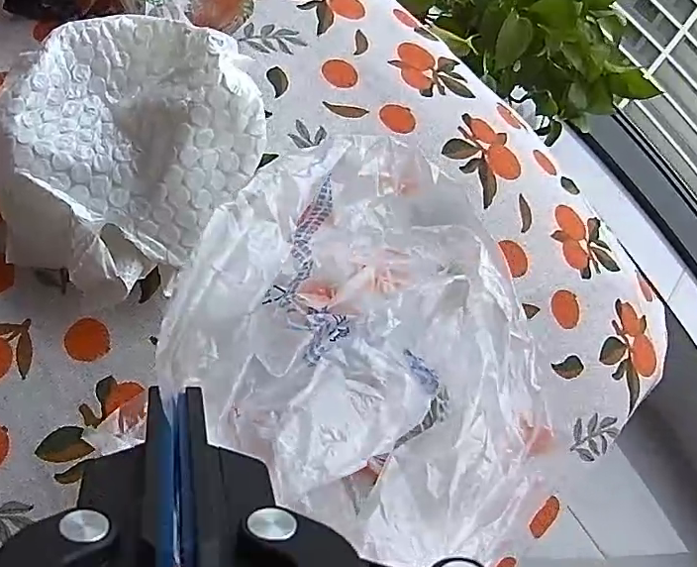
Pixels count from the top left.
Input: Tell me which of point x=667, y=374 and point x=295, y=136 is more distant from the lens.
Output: point x=667, y=374
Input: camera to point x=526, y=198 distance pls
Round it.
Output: 13 inches
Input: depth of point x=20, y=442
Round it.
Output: 8 inches
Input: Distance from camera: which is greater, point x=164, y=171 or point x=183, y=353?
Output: point x=164, y=171
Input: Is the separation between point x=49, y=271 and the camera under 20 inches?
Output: yes
